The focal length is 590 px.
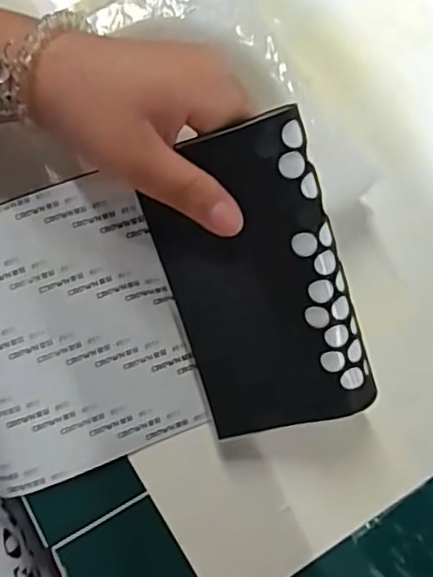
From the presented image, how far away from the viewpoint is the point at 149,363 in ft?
0.97

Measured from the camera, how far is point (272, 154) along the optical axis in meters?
0.24

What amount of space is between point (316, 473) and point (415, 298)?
0.341 ft

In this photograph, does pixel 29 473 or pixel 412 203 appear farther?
pixel 412 203

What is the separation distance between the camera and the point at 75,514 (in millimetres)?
291

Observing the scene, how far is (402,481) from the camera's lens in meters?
0.31

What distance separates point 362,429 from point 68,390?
14.9cm

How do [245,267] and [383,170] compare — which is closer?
[245,267]

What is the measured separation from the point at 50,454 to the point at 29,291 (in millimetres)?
80

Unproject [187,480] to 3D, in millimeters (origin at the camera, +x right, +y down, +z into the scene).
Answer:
(-15, 95, 300)

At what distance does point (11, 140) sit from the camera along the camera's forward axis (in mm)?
306

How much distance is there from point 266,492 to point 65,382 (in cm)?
11.4

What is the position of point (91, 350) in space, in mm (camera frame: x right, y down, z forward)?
(-61, 30, 288)

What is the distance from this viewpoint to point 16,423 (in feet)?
0.93

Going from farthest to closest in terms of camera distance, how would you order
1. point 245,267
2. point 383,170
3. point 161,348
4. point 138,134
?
point 383,170 > point 161,348 > point 245,267 > point 138,134

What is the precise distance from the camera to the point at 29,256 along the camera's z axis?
0.913 feet

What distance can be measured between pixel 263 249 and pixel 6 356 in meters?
0.13

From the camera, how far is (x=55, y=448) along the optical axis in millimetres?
286

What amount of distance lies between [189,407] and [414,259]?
0.14 meters

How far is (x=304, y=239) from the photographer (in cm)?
24.8

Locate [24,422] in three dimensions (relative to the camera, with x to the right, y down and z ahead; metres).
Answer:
(-0.093, 0.065, 0.283)

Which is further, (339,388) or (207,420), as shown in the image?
(207,420)

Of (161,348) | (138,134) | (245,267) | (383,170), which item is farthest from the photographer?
(383,170)
